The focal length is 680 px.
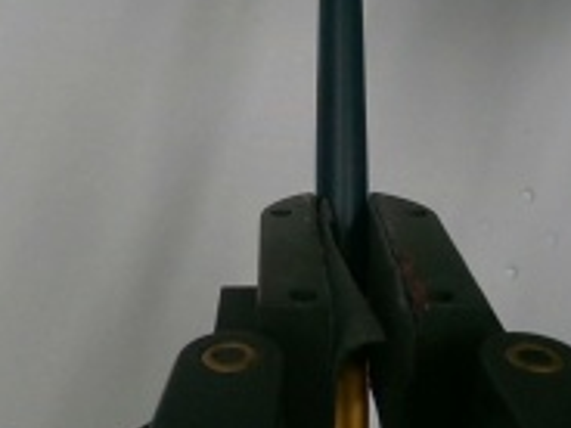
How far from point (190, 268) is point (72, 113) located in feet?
0.183

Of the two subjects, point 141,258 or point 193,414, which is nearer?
point 193,414

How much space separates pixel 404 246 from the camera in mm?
95

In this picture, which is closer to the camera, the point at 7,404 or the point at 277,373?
the point at 277,373

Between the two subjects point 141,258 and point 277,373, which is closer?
point 277,373

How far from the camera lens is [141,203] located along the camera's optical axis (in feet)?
0.629

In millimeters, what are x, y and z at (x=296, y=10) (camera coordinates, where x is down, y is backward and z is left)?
(-58, -193, -3)

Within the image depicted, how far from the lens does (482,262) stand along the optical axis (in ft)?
0.635

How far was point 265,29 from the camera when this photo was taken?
193 millimetres

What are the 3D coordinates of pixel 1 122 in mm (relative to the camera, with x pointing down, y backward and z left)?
(-26, -191, 81)

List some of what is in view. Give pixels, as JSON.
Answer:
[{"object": "dark teal handle", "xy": [339, 35]}]

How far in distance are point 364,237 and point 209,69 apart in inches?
3.85

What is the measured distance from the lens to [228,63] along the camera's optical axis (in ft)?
0.632

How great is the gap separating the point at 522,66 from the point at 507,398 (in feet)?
0.487

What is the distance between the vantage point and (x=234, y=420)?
0.063 meters

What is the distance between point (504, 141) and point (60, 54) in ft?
0.424

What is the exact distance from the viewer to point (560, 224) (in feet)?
0.637

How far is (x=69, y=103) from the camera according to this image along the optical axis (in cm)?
19.2
